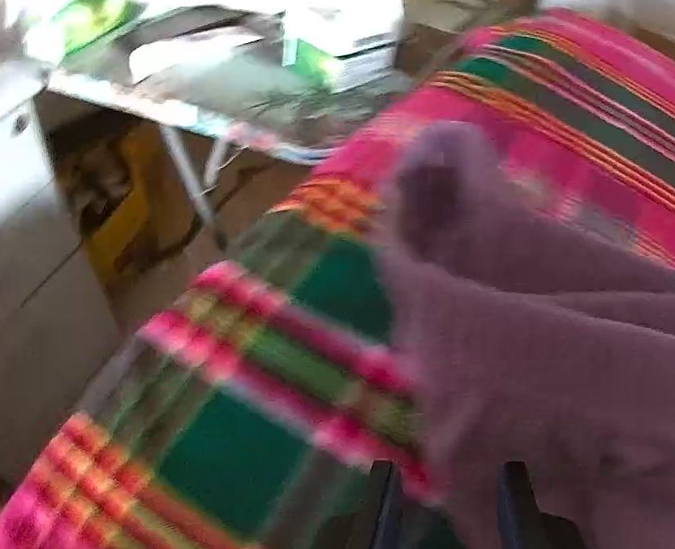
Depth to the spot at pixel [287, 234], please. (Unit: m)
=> about 0.201 m
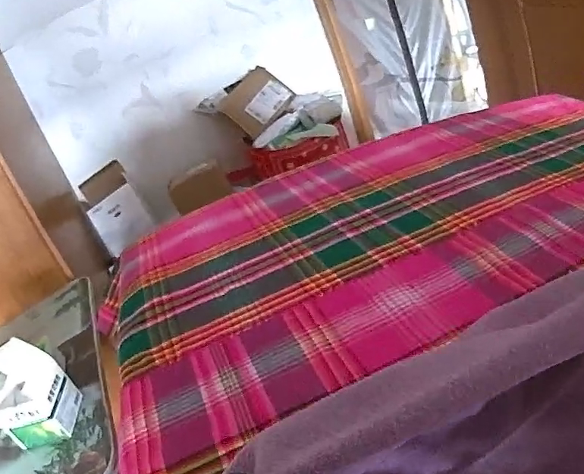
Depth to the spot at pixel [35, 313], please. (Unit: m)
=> about 0.863 m
